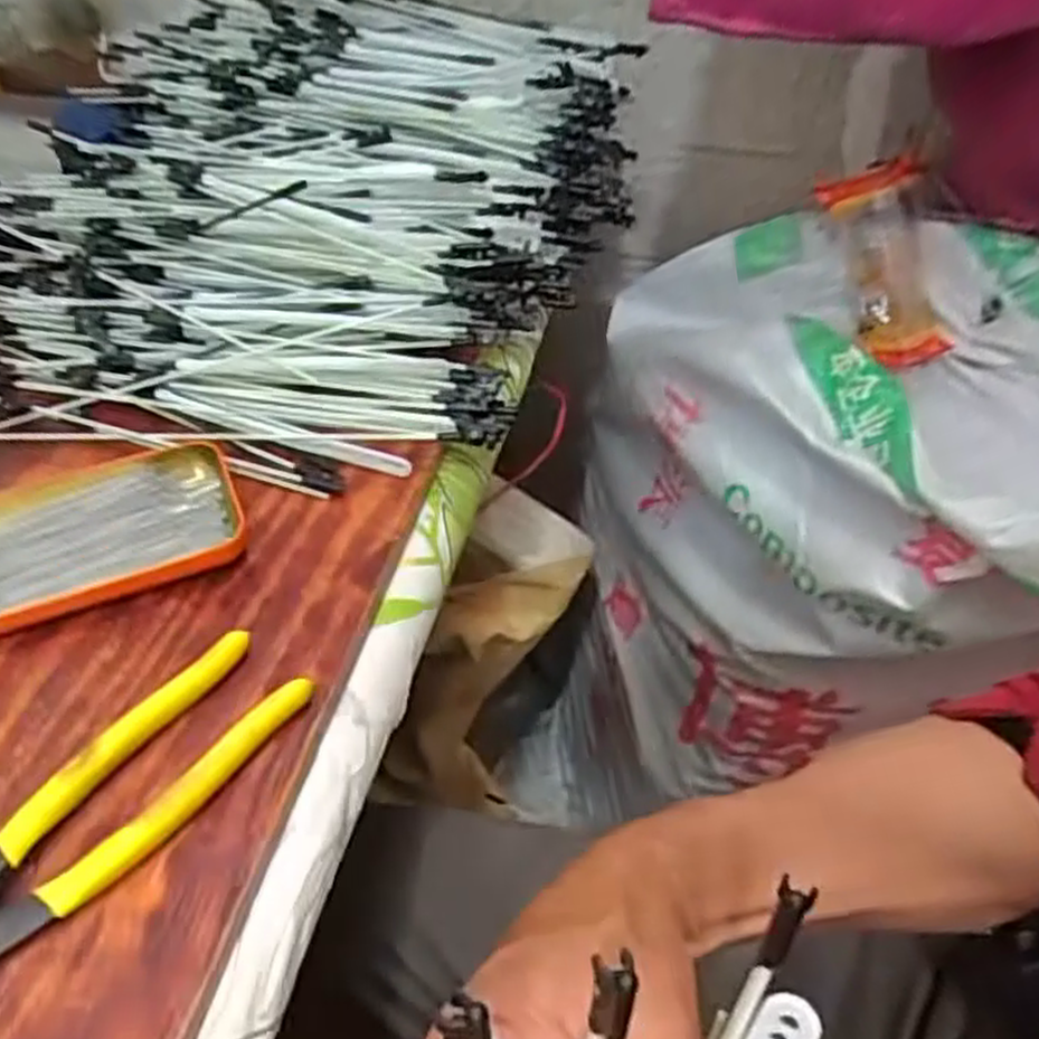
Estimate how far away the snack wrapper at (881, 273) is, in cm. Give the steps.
Endpoints: (866, 167), (923, 363)
Actual size ~ 13.9 cm
Apparent size = sqrt((923 - 866)**2 + (363 - 167)**2) = 204 px
Focal length ~ 890 px
Distance = focal length * actual size / apparent size = 890 * 13.9 / 204 = 60.6 cm
